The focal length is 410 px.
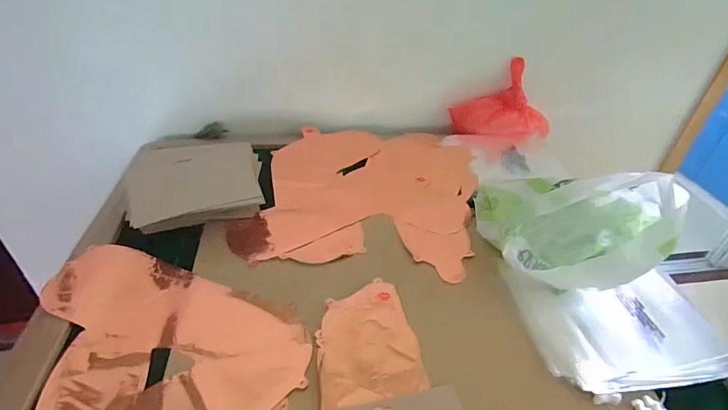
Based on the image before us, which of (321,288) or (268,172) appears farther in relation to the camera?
(268,172)

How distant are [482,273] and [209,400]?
415 millimetres

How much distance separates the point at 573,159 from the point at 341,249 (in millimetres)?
1187

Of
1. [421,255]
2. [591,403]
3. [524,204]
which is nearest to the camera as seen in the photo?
[591,403]

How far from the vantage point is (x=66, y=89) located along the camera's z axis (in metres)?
1.034

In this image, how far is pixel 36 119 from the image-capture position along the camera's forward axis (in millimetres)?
1004

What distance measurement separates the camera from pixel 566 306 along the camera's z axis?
1.973 feet

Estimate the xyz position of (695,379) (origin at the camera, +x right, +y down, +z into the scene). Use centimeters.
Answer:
(41.5, 21.9, 50.9)

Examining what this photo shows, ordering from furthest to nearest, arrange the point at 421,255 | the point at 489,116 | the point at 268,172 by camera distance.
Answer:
the point at 489,116
the point at 268,172
the point at 421,255

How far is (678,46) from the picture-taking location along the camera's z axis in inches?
45.28

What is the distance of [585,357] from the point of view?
52.5cm

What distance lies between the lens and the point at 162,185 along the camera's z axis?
65.5 cm

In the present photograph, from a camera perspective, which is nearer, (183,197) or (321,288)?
(321,288)

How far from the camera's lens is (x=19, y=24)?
0.895 metres

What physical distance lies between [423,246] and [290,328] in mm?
259

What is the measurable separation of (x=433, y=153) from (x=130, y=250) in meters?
0.603

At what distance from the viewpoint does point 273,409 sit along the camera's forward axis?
46.2 cm

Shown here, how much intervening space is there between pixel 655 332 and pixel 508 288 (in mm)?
206

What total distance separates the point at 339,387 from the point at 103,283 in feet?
1.221

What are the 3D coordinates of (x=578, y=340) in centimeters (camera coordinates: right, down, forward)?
(28.9, 18.2, 54.7)

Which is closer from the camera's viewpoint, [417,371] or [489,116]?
[417,371]

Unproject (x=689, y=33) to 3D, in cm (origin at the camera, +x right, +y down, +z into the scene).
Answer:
(89.9, -47.4, 112.4)

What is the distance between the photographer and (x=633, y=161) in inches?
53.74
